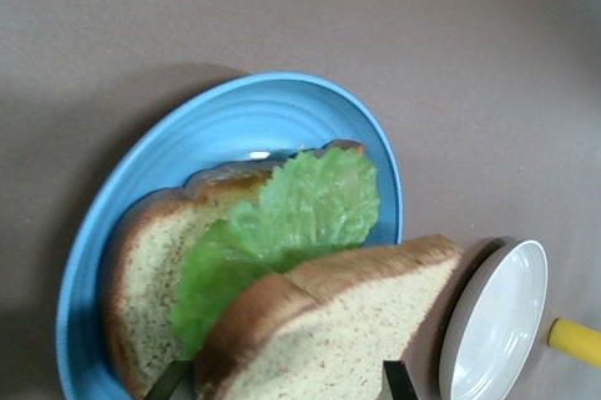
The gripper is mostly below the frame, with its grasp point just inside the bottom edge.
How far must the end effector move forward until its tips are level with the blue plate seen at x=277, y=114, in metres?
0.076 metres.

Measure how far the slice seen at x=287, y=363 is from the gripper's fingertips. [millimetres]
19 millimetres.

